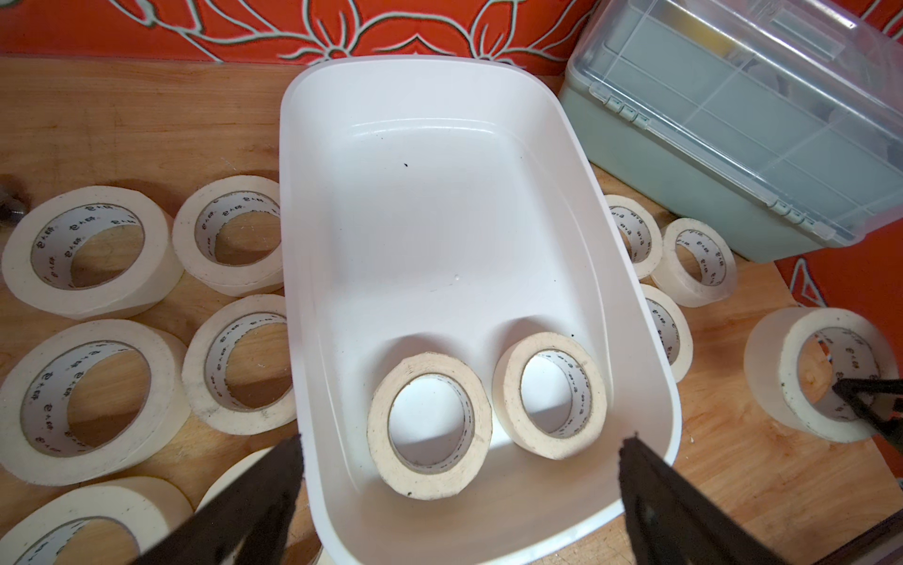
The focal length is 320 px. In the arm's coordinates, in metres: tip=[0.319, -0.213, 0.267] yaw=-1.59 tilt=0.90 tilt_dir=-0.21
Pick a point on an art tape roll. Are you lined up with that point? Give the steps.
Art tape roll: pixel (236, 195)
Spot straight below the gripper: (400, 430)
Offset right in the image ≈ -0.186 m
Offset up in the image ≈ 0.213 m
Image right, in the arm's axes = (cos(yaw), sin(yaw)) = (cos(-1.59), sin(-1.59)) = (-0.019, -1.000)
Image up, in the arm's axes = (-sin(yaw), cos(yaw)) = (1.000, -0.019)
Move = offset right · image right + offset up · image up = -0.186 · (-0.019, -1.000) + 0.213 · (1.000, -0.019) = (0.217, 0.182) m
New position = tip + move = (0.319, -0.213) + (0.217, 0.182) = (0.536, -0.031) m
Length of the move = √(0.217² + 0.182²) = 0.283 m
Lined up (within 0.02 m)? 0.283 ≥ 0.02, so no
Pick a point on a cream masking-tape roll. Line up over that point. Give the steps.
Cream masking-tape roll: pixel (428, 481)
Spot straight below the gripper: (400, 430)
Offset right in the image ≈ 0.023 m
Offset up in the image ≈ -0.037 m
Image right, in the arm's axes = (cos(yaw), sin(yaw)) = (cos(-1.59), sin(-1.59)) = (-0.019, -1.000)
Image up, in the arm's axes = (-sin(yaw), cos(yaw)) = (1.000, -0.019)
Move = offset right · image right + offset up · image up = 0.023 · (-0.019, -1.000) + (-0.037) · (1.000, -0.019) = (-0.037, -0.022) m
New position = tip + move = (0.319, -0.213) + (-0.037, -0.022) = (0.282, -0.235) m
Length of the move = √((-0.037)² + (-0.022)²) = 0.043 m
Lined up to begin with (within 0.02 m)? 0.043 ≥ 0.02, so no
